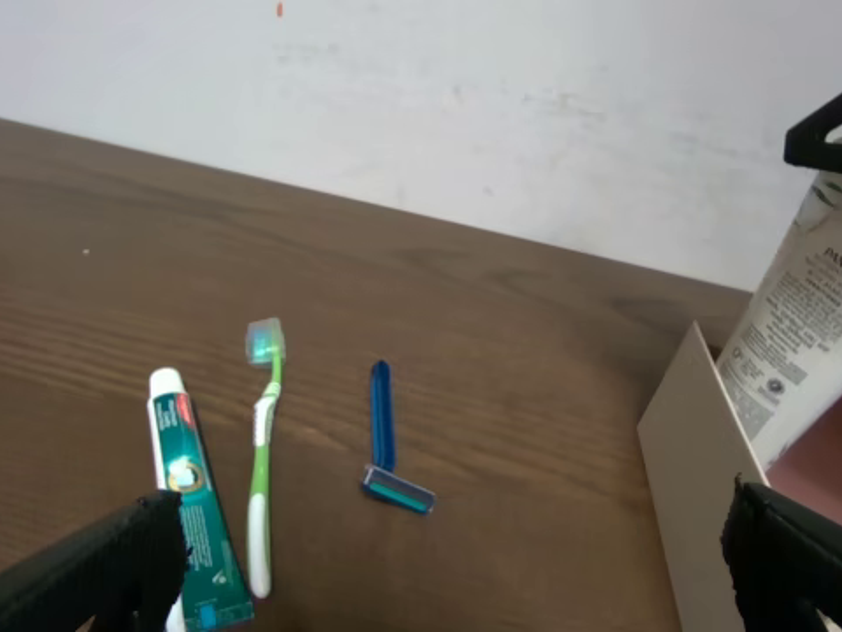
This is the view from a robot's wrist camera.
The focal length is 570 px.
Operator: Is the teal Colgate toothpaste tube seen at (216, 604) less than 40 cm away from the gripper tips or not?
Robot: Yes.
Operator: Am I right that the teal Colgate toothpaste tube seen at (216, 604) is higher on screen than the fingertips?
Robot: No.
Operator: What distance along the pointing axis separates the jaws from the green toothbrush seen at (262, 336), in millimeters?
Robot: Estimated 256 mm.
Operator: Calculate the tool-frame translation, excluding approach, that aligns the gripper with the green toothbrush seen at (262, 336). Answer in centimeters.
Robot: It's 11.9 cm to the left and 10.2 cm down in the gripper's frame.
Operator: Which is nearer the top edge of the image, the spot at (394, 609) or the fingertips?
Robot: The fingertips are closer to the top edge than the spot at (394, 609).
